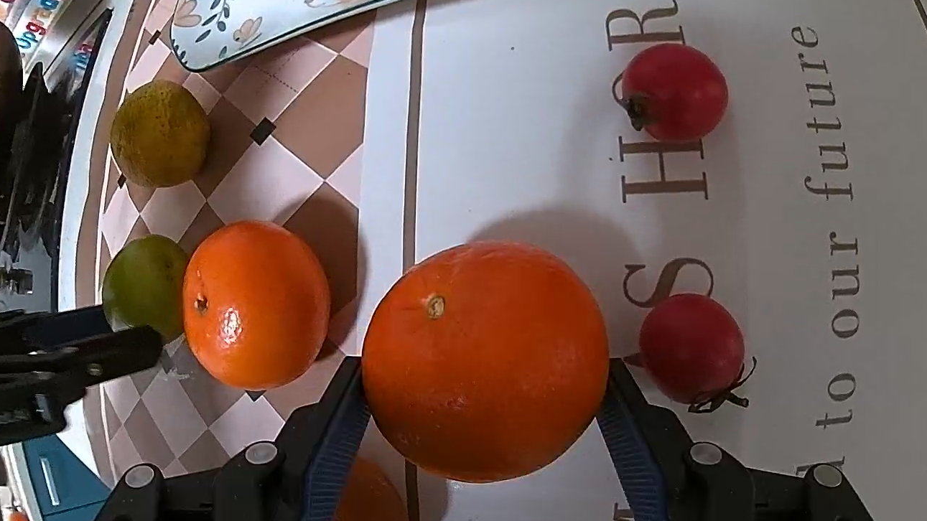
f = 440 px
Operator: With the gripper opened to 3 centimetres, will the large orange @ <486, 345> fit between the fingers? (Y/N)
Robot: N
